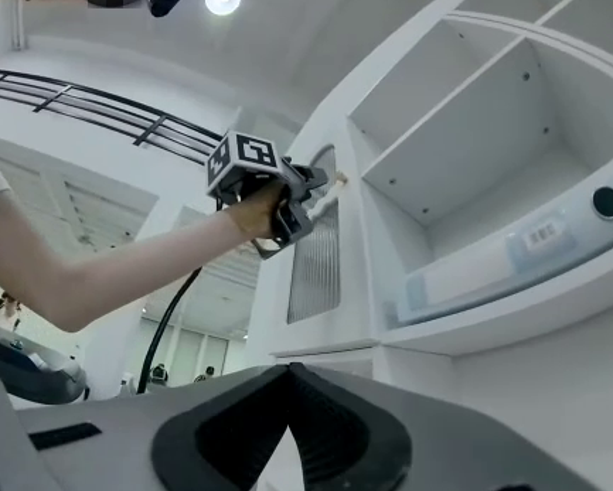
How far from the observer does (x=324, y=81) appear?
11.082ft

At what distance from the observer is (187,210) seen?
1.607 m

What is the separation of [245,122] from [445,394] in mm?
4196

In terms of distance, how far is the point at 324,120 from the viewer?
5.420ft

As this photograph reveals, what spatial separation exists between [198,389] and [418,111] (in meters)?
0.758

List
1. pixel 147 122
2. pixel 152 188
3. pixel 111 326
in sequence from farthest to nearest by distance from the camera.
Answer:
pixel 147 122 > pixel 152 188 > pixel 111 326

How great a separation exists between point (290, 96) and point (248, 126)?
94.1 cm

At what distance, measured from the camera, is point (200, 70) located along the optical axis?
270.7cm

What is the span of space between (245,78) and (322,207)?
389.9 cm

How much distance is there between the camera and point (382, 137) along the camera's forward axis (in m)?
0.629

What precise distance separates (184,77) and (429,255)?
163.46 inches

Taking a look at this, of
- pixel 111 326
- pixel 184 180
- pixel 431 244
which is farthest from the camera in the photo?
pixel 184 180

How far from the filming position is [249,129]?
355.2 centimetres

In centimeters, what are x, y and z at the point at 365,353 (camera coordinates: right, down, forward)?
(7.7, 13.6, 25.0)

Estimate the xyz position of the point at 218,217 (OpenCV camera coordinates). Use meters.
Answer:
(-0.101, -0.034, 0.235)

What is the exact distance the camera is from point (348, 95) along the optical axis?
54.96 inches

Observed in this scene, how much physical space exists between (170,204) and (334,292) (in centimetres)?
166.5

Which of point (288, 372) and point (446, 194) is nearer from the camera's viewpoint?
point (288, 372)

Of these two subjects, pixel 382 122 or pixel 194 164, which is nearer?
pixel 382 122

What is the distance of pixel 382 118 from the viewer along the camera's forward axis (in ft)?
1.901

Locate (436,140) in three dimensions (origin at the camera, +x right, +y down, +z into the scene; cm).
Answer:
(22.9, -18.5, 33.1)

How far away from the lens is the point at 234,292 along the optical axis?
10.686 ft

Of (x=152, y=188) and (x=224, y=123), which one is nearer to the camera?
(x=152, y=188)
